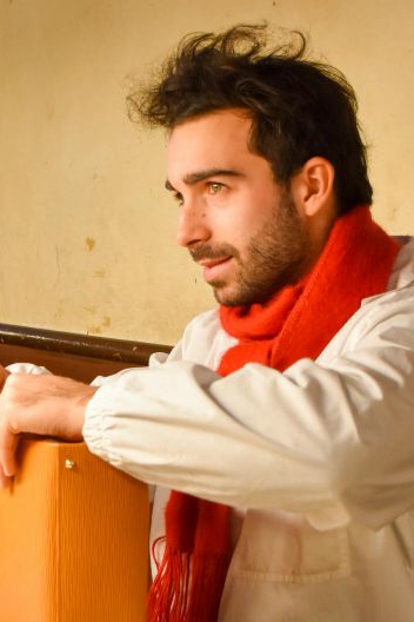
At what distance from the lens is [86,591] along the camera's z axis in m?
1.61

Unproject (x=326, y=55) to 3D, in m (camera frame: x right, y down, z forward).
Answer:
(0.24, -0.51, 2.72)

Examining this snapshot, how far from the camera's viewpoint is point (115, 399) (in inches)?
67.4

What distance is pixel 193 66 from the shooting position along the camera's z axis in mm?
2439

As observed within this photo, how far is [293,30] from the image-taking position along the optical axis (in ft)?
9.16

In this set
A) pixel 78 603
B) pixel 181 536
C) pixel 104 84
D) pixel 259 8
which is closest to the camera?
pixel 78 603

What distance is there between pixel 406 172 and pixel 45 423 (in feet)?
3.67

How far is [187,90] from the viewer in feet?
8.00

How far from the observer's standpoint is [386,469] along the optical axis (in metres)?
1.76

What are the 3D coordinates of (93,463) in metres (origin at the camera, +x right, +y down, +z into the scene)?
(-0.14, 0.18, 1.62)

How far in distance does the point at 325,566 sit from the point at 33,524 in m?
0.58

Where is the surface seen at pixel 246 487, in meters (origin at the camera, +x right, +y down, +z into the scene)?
(0.05, 0.22, 1.72)

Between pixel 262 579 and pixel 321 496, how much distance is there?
38 cm

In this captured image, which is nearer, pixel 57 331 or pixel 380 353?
pixel 380 353

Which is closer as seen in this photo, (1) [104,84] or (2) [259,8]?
(2) [259,8]

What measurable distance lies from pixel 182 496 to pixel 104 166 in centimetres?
146

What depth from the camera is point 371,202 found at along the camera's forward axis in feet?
8.06

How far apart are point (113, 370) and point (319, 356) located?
1176 mm

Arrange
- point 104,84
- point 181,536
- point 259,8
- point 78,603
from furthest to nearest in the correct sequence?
1. point 104,84
2. point 259,8
3. point 181,536
4. point 78,603

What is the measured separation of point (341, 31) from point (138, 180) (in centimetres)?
78

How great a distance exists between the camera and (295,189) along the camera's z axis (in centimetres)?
235

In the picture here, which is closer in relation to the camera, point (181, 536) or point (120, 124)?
point (181, 536)

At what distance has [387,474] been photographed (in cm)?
177
